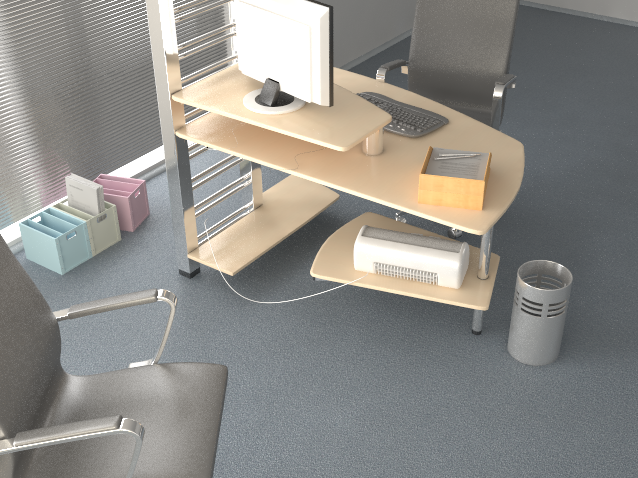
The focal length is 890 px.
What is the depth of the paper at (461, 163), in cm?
319.0
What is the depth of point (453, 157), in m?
3.246
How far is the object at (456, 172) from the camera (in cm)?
318.0
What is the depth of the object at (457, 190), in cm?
321.1
